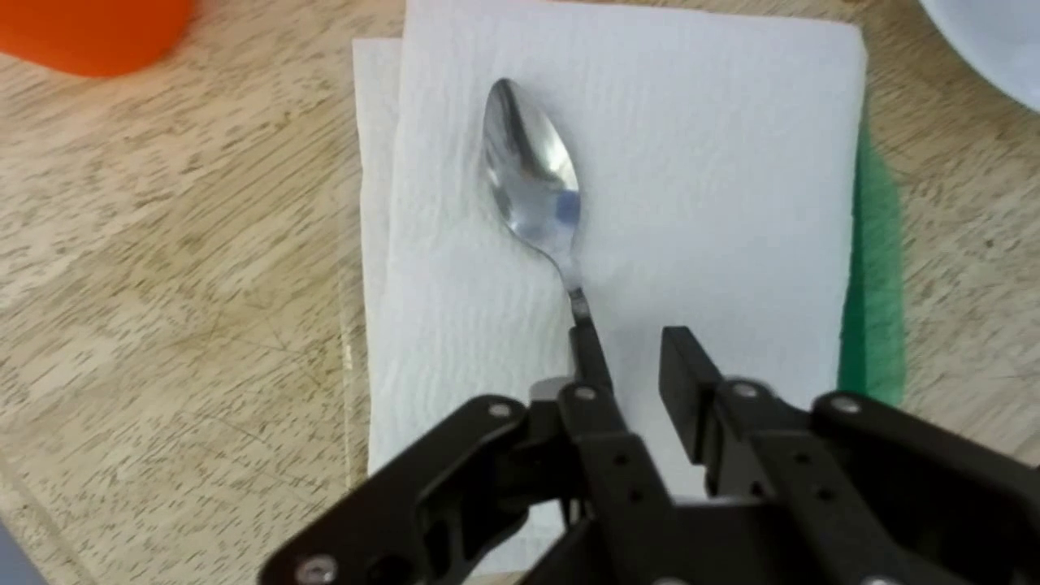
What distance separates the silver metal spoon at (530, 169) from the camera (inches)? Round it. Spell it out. Seven inches.
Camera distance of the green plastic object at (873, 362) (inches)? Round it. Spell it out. Eight inches.
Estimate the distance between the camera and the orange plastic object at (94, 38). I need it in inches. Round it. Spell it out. Six inches.
